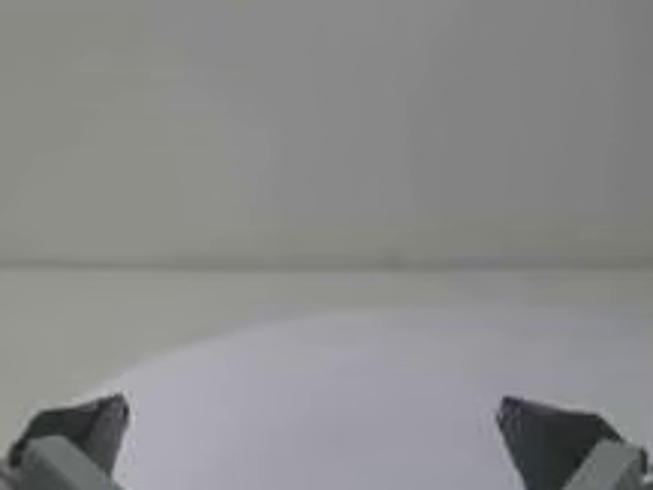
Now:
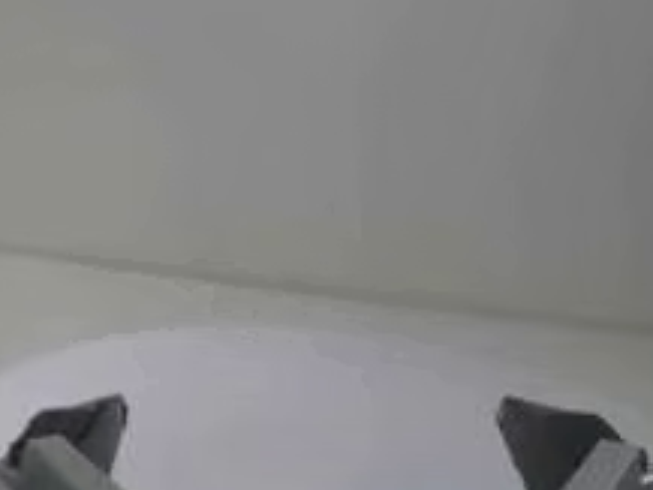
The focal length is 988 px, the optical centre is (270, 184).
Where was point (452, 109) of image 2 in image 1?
[531, 62]
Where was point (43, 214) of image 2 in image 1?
[129, 226]
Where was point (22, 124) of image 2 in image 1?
[96, 139]
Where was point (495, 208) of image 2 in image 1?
[590, 159]
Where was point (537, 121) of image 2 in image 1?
[623, 61]
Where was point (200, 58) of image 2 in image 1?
[263, 47]
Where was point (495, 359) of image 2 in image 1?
[609, 315]
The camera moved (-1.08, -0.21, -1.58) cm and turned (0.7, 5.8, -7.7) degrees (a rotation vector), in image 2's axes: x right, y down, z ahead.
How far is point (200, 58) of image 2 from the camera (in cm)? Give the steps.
Match in image 1: (263, 47)
Lens distortion: small
Without the rotation = (263, 47) rotated by (-0.7, -5.8, 7.7) degrees = (181, 52)
Parallax in x = 181 - 200 = -19 px
Pixels from centre = 181 - 270 = -89 px
Depth = (focal length * move right - pixels from centre * move ahead) / parallax = (988 * (-1.08) - (-89) * (-1.58)) / (-19) = (-1067.04 - 140.62) / (-19) = -1207.66 / (-19) = 63.6 cm
